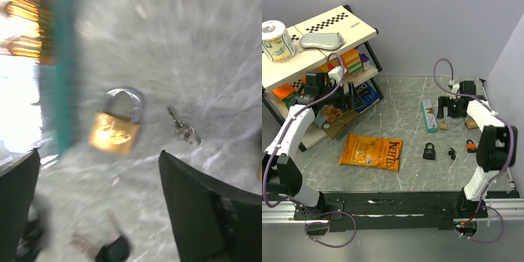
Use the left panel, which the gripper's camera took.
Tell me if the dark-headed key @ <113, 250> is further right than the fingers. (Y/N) Y
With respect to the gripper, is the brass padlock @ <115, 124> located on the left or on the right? Right
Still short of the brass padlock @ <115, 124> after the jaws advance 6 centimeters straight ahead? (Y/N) N
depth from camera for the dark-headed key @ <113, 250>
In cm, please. 24.1 centimeters
